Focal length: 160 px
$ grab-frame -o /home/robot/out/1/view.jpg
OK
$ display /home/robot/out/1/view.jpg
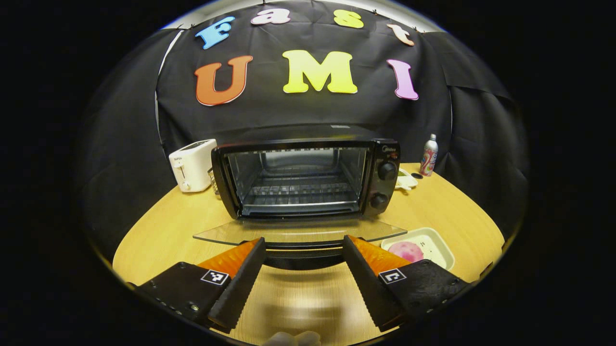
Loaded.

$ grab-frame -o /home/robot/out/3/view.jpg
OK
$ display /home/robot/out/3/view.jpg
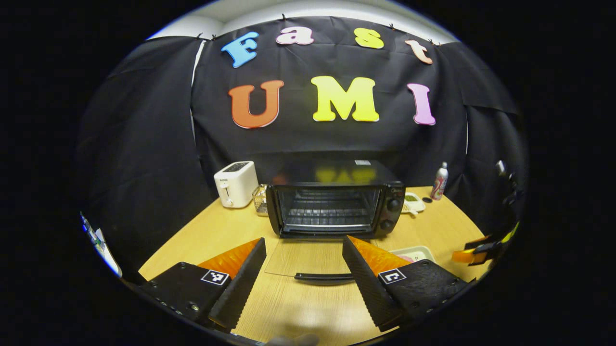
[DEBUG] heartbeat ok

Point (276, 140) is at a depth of 73.4 cm.
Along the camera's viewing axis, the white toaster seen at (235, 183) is 51.0 cm out.
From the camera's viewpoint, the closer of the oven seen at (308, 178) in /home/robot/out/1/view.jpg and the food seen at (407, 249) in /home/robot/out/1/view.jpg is the food.
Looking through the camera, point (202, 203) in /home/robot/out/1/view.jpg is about 36.1 cm away.
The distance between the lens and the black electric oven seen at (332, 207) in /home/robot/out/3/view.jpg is 47.6 cm.
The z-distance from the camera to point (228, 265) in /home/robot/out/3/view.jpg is 8.3 cm.
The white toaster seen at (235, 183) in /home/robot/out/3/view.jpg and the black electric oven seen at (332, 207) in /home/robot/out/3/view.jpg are 34.8 cm apart.
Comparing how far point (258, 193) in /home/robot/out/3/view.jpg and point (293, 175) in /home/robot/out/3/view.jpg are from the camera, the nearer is point (293, 175) in /home/robot/out/3/view.jpg.
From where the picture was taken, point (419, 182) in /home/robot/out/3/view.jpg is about 72.0 cm away.
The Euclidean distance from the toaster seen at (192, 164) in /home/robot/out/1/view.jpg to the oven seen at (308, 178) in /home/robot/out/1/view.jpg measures 35.3 cm.
